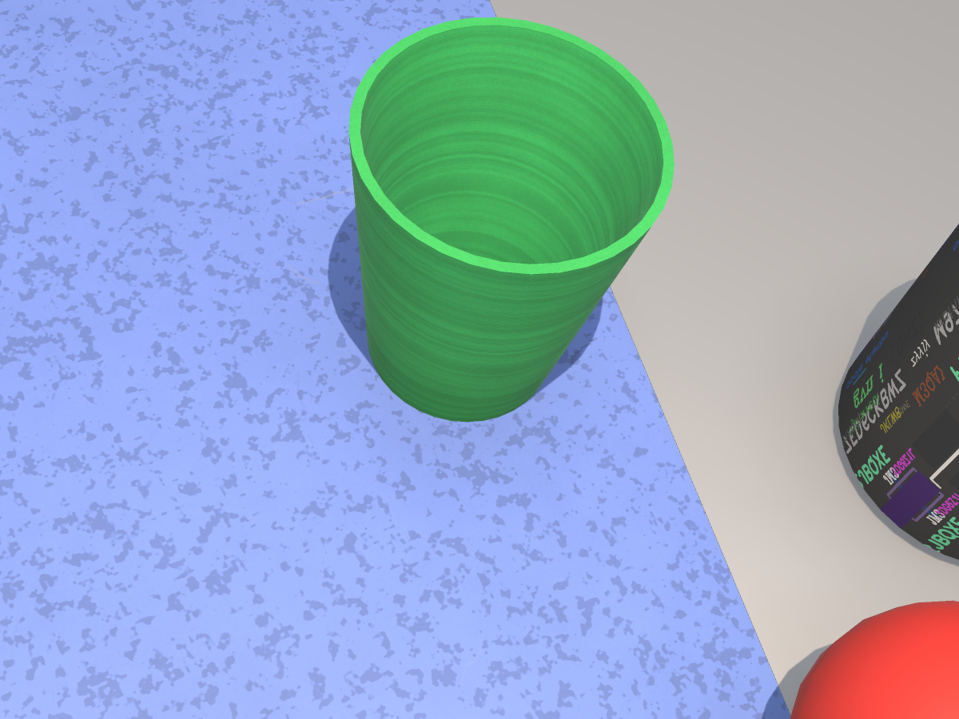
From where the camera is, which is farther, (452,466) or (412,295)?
(452,466)

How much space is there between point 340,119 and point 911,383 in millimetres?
216

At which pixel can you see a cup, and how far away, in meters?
(499, 187), 0.418 meters

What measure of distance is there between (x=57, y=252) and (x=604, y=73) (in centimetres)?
18.5

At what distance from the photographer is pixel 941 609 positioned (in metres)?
0.34

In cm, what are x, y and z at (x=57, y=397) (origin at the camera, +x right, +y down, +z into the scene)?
(-12.7, 1.1, 40.4)

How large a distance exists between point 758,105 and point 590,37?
0.07 metres

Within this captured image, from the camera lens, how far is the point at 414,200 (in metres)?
0.41

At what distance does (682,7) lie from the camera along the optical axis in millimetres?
532

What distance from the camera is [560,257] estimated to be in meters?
0.42

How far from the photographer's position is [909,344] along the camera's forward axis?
38.8 centimetres

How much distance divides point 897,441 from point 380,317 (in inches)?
6.23

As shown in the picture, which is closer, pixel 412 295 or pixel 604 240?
pixel 412 295

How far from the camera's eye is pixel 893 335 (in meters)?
0.40

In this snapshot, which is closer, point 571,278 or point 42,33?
point 571,278

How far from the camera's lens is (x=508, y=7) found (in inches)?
20.36

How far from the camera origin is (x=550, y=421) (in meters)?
0.43

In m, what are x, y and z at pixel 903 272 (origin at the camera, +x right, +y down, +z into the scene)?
(0.152, -0.031, 0.479)
